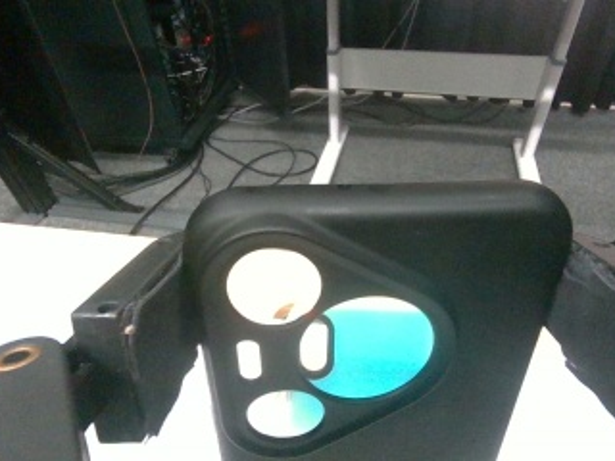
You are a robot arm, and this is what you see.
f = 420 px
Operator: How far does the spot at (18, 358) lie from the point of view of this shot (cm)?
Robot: 6.6 cm
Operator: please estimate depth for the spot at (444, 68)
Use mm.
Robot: 1435 mm
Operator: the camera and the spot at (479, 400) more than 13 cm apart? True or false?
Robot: false
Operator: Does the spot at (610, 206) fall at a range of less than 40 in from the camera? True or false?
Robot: false
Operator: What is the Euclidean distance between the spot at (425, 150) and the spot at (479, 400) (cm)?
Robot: 168.8 cm
